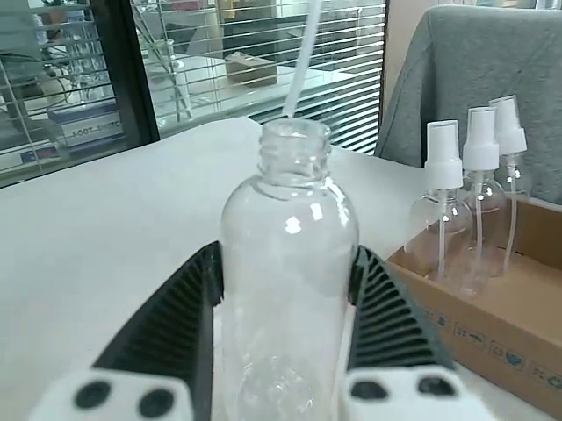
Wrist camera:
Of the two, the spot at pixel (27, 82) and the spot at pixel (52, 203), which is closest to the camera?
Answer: Pretty sure it's the spot at pixel (52, 203).
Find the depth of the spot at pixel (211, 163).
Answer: 66.4 centimetres from the camera.
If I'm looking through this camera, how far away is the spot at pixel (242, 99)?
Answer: About 102.4 centimetres.
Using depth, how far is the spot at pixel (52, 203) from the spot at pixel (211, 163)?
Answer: My estimate is 23.8 centimetres.
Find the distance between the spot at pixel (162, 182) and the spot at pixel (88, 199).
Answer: 10.3 centimetres
